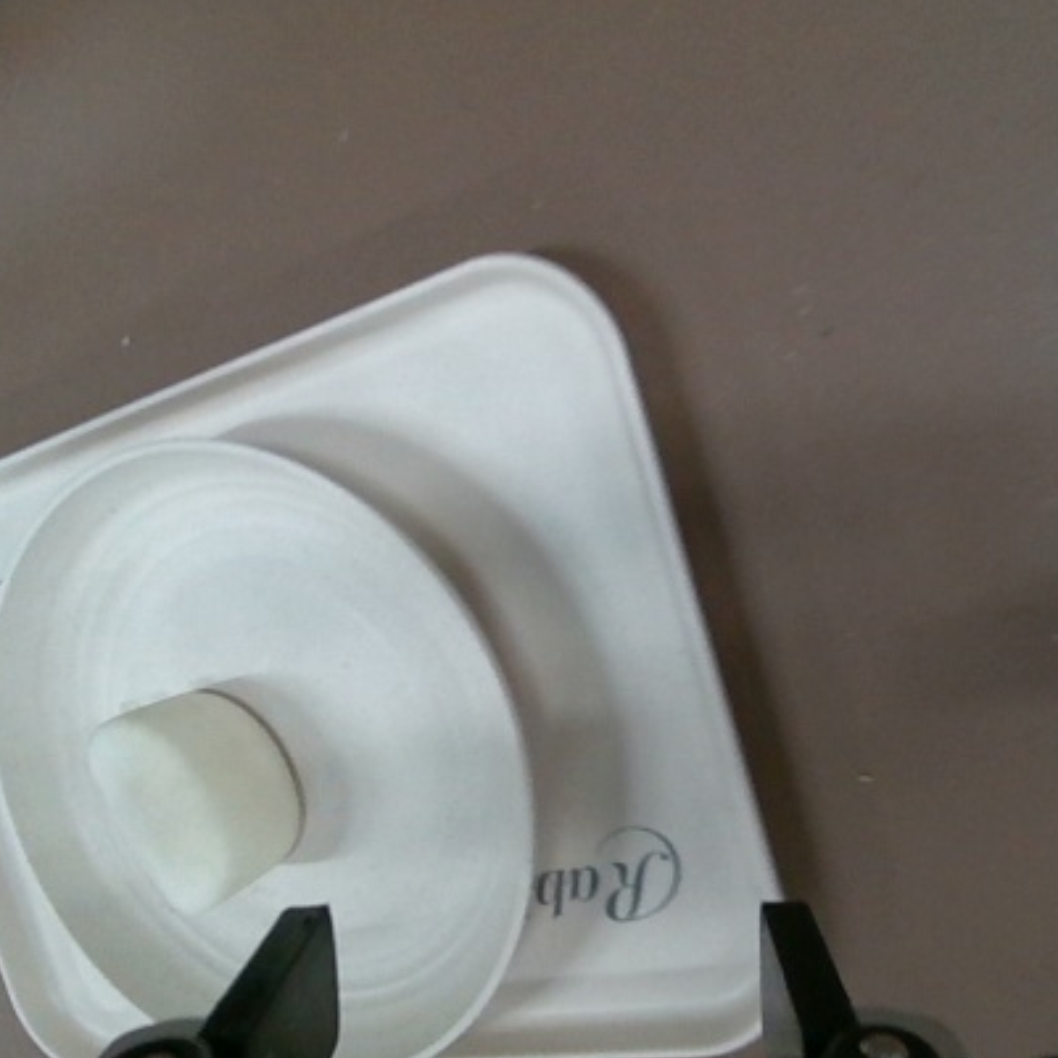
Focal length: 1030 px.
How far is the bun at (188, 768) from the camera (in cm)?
31.2
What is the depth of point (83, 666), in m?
0.348
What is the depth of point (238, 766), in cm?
31.0
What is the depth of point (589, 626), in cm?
27.6
